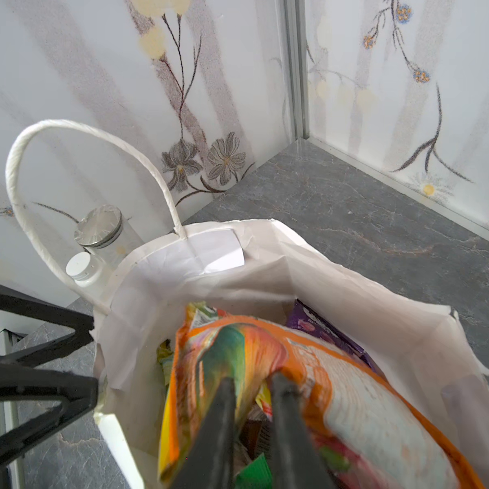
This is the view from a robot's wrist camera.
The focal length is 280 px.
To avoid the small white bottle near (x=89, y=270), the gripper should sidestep right.
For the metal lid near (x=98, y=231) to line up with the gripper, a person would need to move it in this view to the right.
